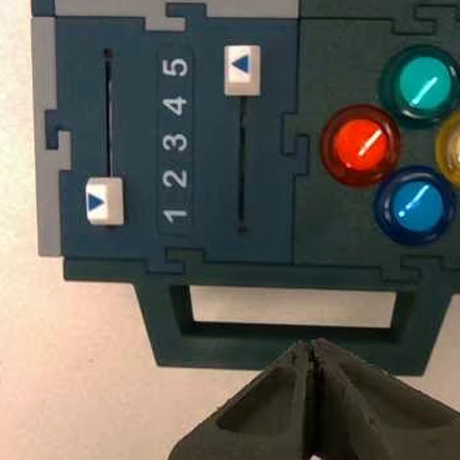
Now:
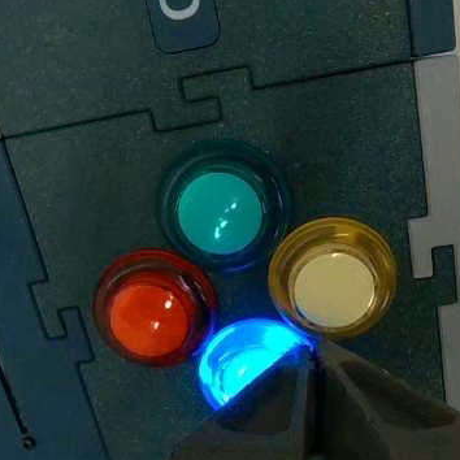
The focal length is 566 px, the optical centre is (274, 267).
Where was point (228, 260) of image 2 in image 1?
[415, 121]
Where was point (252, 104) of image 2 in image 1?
[453, 29]
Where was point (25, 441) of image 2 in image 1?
[239, 227]
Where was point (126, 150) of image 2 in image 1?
[372, 40]
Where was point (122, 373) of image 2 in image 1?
[323, 189]
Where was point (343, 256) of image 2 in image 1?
out of view
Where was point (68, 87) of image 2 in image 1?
out of view
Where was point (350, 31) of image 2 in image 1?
out of view
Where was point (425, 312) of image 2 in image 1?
out of view
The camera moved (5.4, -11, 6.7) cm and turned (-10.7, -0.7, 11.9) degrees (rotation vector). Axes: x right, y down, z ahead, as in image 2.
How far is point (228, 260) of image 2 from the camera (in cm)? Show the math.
Same point in image 1: (415, 121)
Lens distortion: small
Without the rotation = (415, 121) rotated by (10.7, 0.7, -11.9) degrees = (386, -29)
Parallax in y = -29 − 260 = -289 px
Pixels from centre = -29 − 267 = -296 px
Depth = (focal length × move down − pixels from centre × move ahead) / parallax = (566 × (-11) − (-296) × 6.7) / (-289) = (-6226 − (-1983.2)) / (-289) = -4242.8 / (-289) = 14.7 cm
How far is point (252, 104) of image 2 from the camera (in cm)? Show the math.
Same point in image 1: (453, 29)
Lens distortion: small
Without the rotation = (453, 29) rotated by (10.7, 0.7, -11.9) degrees = (410, -146)
Parallax in y = -146 − 104 = -250 px
Pixels from centre = -146 − 267 = -413 px
Depth = (focal length × move down − pixels from centre × move ahead) / parallax = (566 × (-11) − (-413) × 6.7) / (-250) = (-6226 − (-2767.1)) / (-250) = -3458.9 / (-250) = 13.8 cm
